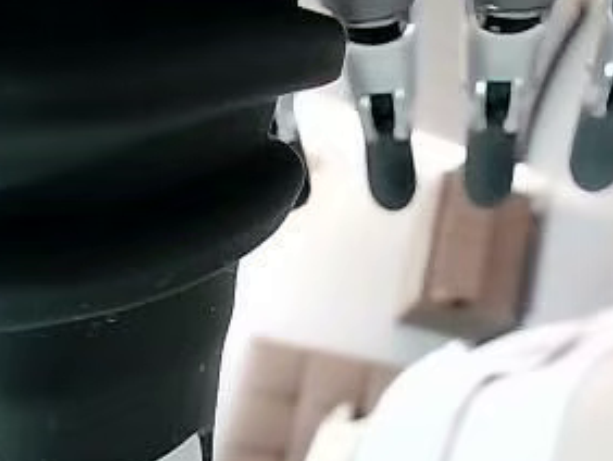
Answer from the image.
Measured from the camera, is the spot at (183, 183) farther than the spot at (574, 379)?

No.

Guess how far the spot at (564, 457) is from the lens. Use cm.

Approximately 64.7 cm.

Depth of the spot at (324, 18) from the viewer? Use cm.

Approximately 7.2 cm.

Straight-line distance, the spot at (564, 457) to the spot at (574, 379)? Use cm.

Approximately 8.8 cm.

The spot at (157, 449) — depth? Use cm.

Approximately 7.1 cm.

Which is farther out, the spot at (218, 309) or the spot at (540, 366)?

The spot at (540, 366).

